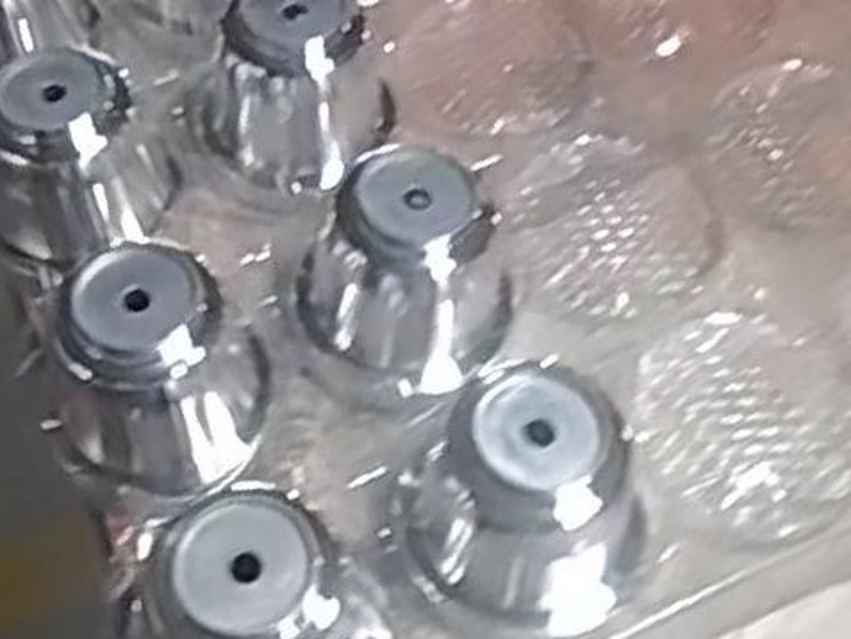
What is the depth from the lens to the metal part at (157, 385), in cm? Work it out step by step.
Edge pixels: (157, 240), (157, 497)
True size across the view ≈ 9.6 cm
Size in the image = 497 - 240 = 257 px
Focal length ≈ 1300 px
Distance from the camera = focal length * true size / size in the image = 1300 * 9.6 / 257 = 48.6 cm
